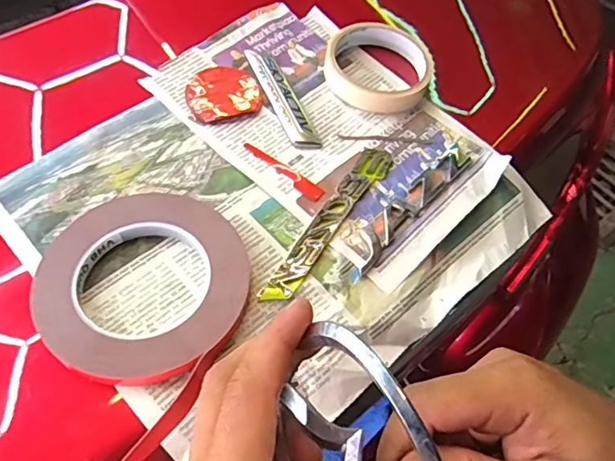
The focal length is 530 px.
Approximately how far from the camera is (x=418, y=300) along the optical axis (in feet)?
1.14

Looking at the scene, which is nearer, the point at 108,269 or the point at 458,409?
the point at 458,409

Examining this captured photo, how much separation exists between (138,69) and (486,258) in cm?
30.7

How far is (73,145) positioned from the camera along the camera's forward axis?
0.39 meters

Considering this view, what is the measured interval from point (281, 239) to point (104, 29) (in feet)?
0.83

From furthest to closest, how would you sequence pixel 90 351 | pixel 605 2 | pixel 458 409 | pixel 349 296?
pixel 605 2, pixel 349 296, pixel 90 351, pixel 458 409

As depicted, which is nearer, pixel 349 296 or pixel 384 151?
pixel 349 296

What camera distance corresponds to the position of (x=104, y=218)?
1.167 feet

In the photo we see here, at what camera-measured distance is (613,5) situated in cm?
188.4

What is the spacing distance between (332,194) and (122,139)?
0.16 meters

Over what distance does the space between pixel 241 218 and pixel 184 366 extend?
0.366 feet

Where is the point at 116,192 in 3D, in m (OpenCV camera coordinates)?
(-0.134, -0.026, 0.380)

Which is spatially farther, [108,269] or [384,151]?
[384,151]

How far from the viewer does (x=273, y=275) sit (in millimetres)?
342

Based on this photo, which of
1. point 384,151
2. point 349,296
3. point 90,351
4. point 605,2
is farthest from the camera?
point 605,2

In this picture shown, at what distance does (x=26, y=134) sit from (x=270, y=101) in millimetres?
181

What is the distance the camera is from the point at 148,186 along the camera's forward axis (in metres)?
0.38

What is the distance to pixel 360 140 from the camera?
1.377ft

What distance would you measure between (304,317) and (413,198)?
0.19 m

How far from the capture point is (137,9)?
1.577 feet

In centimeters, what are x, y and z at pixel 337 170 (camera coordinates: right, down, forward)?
(2.2, -4.5, 40.1)

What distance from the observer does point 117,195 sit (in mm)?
379

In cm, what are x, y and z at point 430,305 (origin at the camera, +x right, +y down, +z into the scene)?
(8.1, 5.0, 34.7)
